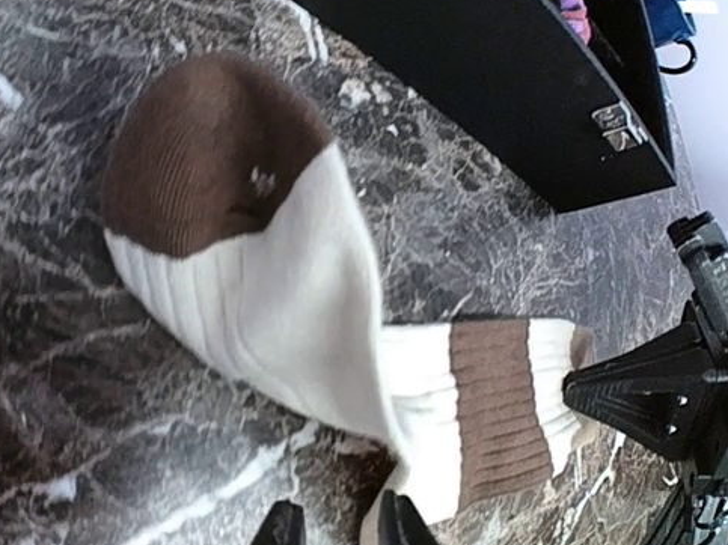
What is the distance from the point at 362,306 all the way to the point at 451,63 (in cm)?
12.6

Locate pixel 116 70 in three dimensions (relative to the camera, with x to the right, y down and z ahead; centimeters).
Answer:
(-7.2, -5.9, 13.1)

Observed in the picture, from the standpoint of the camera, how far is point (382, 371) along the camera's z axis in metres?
0.128

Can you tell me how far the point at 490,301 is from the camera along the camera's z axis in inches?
9.18

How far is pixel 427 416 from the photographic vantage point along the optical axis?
7.33 inches

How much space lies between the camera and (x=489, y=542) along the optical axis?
8.45 inches

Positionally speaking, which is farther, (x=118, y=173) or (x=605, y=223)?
(x=605, y=223)

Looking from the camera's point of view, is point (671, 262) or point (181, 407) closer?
point (181, 407)

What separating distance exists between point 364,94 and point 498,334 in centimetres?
12.1

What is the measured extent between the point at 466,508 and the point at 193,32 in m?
0.214

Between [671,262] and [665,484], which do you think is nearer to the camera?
[665,484]

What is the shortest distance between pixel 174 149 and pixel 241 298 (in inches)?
1.50

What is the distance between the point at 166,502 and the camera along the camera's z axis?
0.126 metres

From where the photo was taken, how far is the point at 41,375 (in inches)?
4.32

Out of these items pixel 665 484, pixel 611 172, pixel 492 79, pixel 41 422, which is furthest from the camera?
pixel 665 484

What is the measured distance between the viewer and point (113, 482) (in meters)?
0.118

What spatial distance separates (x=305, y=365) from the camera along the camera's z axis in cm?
12.7

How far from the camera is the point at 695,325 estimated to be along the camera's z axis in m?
0.237

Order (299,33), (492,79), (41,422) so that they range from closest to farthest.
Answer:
(41,422) → (299,33) → (492,79)

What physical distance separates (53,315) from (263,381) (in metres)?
0.057

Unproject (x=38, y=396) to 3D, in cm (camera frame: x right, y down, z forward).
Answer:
(-8.0, 3.2, 10.9)

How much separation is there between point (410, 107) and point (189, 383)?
14.6cm

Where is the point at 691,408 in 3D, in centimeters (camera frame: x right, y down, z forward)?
(16.5, 7.0, 22.0)
